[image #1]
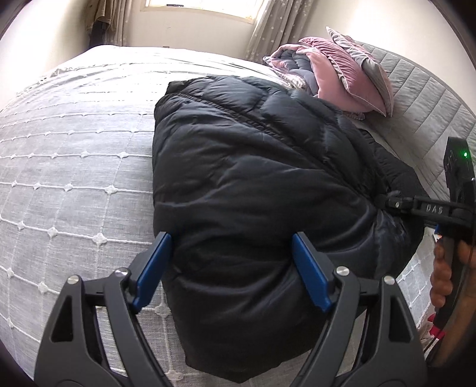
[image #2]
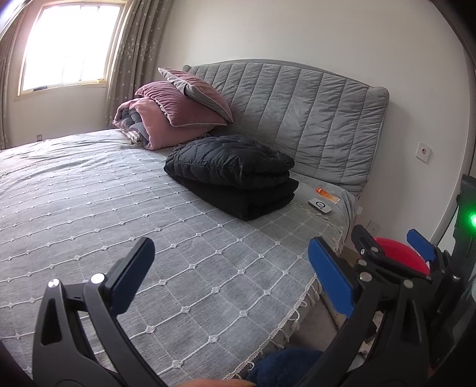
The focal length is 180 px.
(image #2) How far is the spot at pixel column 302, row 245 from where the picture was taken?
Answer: 421 millimeters.
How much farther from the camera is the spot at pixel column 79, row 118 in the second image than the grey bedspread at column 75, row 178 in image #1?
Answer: 1353 millimeters.
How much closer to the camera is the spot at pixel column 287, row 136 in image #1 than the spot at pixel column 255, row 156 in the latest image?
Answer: 282 millimeters.
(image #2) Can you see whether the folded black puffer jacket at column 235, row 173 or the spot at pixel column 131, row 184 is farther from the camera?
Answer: The spot at pixel column 131, row 184.
